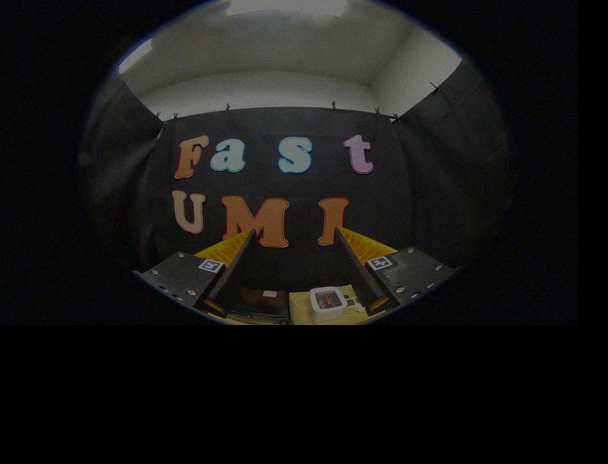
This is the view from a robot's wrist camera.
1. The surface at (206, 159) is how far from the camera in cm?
75.5 cm
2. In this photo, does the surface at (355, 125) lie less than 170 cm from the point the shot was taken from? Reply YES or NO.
YES
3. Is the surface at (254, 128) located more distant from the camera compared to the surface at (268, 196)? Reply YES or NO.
YES
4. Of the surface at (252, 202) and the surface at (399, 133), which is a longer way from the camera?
the surface at (399, 133)
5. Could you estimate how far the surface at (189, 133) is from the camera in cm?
82.0 cm
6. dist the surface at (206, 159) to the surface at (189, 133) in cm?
31.7 cm
